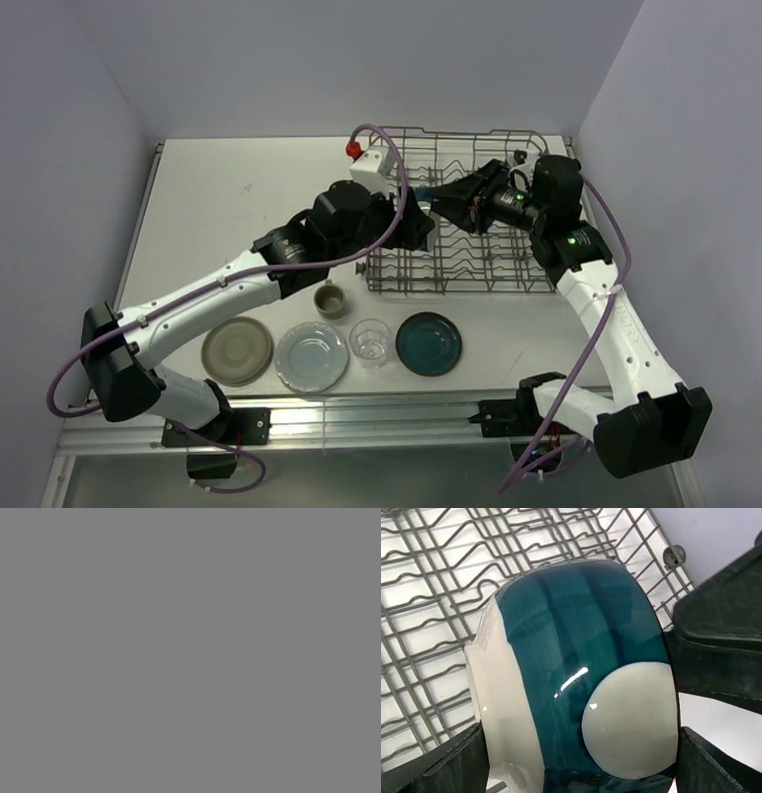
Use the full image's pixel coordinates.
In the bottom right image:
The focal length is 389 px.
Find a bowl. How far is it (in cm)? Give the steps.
Pixel: (572, 666)
Edges: (477, 714), (672, 671)
Apparent size = √((672 − 477)² + (714 − 671)²) = 200 px
Real size ≈ 6.8 cm
Distance from the camera = focal length × real size / apparent size = 389 × 6.8 / 200 = 13.2 cm
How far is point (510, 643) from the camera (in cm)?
12.7
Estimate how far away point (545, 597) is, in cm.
13.0
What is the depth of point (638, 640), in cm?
12.8
